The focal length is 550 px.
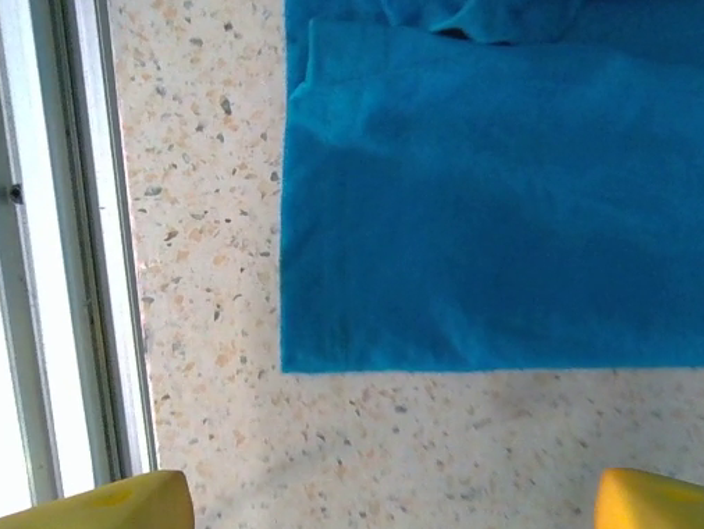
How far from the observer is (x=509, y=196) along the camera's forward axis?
0.572 ft

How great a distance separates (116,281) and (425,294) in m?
0.09

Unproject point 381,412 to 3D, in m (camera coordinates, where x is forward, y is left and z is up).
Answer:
(0.178, -0.010, -0.049)

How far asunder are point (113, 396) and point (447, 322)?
0.345 ft

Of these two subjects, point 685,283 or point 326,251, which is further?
point 685,283

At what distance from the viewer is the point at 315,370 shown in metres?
0.16

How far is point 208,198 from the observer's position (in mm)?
167

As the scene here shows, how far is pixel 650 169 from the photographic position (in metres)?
0.18

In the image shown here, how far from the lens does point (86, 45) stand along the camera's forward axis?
0.16 meters

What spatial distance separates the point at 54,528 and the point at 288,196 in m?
0.11

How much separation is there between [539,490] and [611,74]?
0.14m

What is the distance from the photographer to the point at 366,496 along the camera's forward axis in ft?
0.59

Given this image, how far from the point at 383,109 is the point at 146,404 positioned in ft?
0.38

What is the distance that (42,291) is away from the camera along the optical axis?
6.40 inches

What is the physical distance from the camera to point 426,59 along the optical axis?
0.527 feet

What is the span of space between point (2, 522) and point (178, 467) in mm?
102

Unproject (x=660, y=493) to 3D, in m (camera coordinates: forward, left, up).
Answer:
(0.074, -0.045, -0.033)

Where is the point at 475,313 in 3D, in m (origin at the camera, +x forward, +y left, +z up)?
(0.171, -0.039, -0.016)

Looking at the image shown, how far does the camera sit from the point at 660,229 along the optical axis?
0.18 metres
